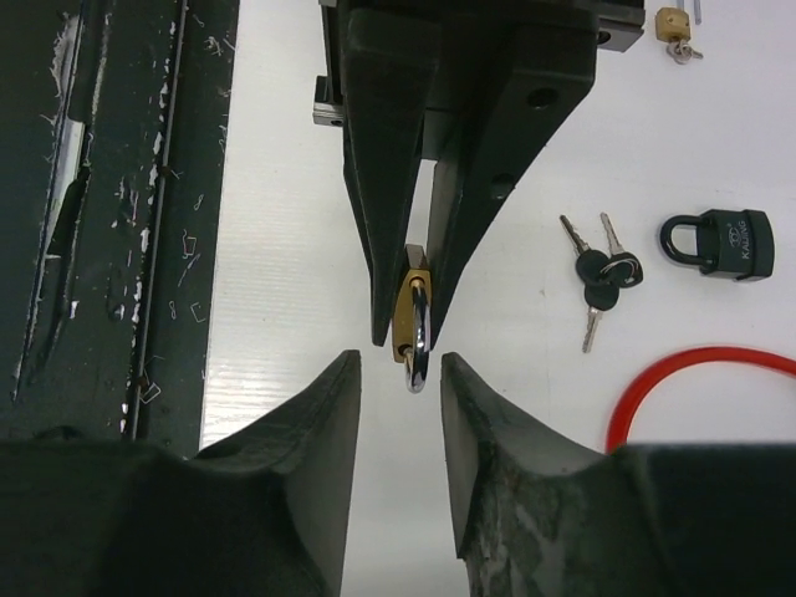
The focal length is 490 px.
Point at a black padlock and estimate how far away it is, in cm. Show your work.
Location: (734, 239)
Edge pixels: (660, 242), (773, 246)
Span in the image = sqrt((773 - 660)**2 + (246 - 242)**2) = 113 px
Real span ~ 8.9 cm
Distance from the camera = focal length * real span / span in the image = 490 * 8.9 / 113 = 38.6 cm
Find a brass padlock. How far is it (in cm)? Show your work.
Location: (673, 21)
Edge pixels: (656, 25), (689, 25)
Span in the image = 689 - 656 = 33 px
Real span ~ 3.0 cm
Distance from the camera = focal length * real span / span in the image = 490 * 3.0 / 33 = 44.5 cm
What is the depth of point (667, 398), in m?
0.372
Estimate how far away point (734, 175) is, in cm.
42.6
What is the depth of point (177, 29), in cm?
35.4
